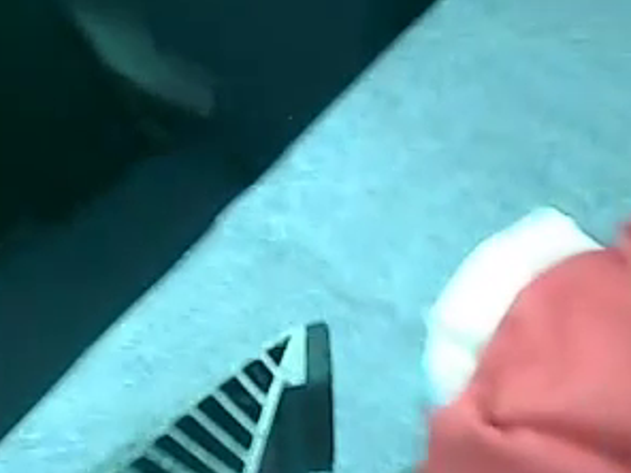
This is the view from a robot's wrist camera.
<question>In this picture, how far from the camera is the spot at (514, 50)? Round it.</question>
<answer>20 inches.</answer>
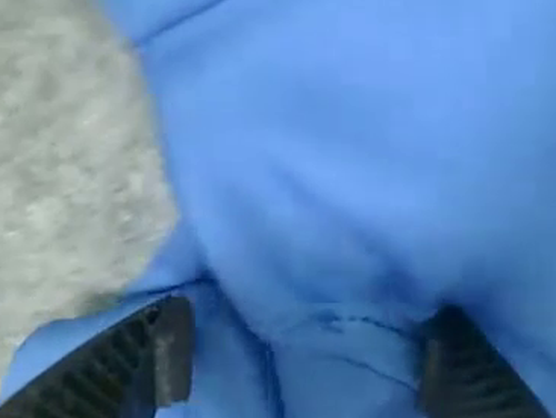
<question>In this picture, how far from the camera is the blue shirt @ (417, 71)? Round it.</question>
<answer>4 inches.</answer>
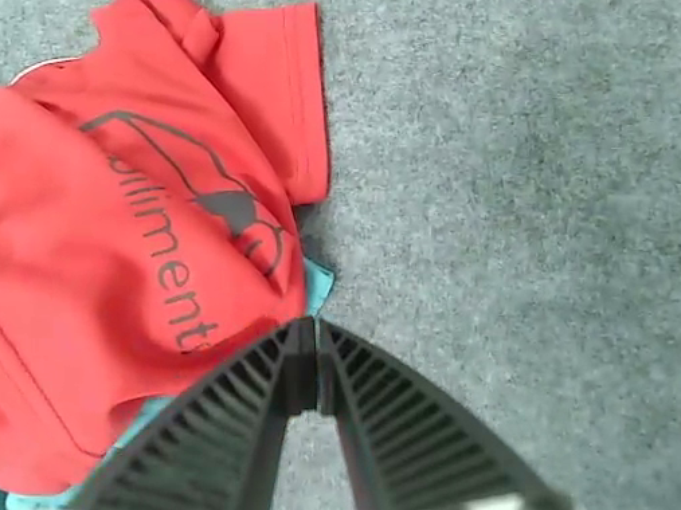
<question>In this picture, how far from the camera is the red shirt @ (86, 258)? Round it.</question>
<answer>8 inches.</answer>
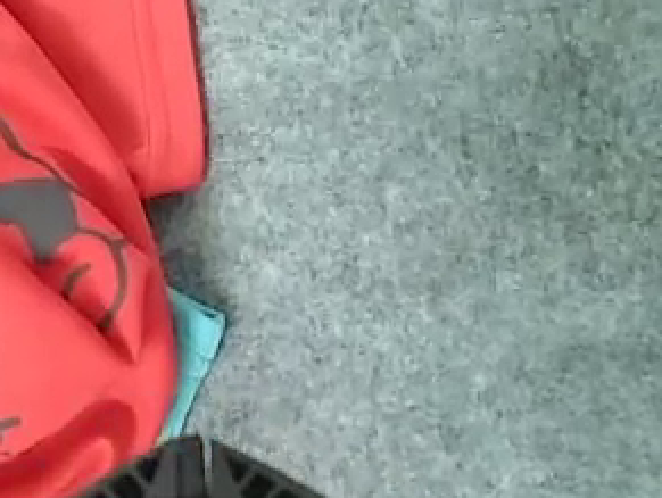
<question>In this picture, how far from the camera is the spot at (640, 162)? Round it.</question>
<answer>10 inches.</answer>
